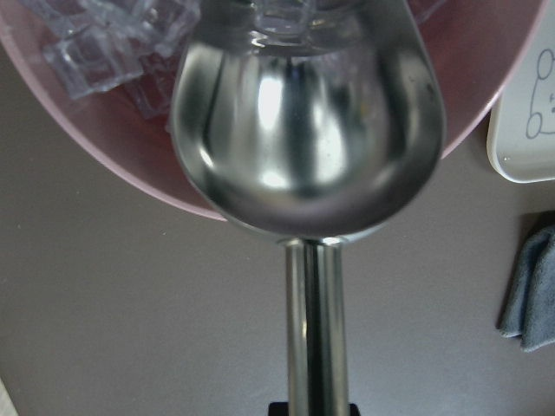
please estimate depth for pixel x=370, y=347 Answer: 32.8 centimetres
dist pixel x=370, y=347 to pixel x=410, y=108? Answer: 24.6 centimetres
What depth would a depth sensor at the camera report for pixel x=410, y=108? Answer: 13.3 centimetres
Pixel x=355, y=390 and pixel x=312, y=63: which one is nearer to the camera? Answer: pixel x=312, y=63
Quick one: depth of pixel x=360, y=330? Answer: 31.9 centimetres
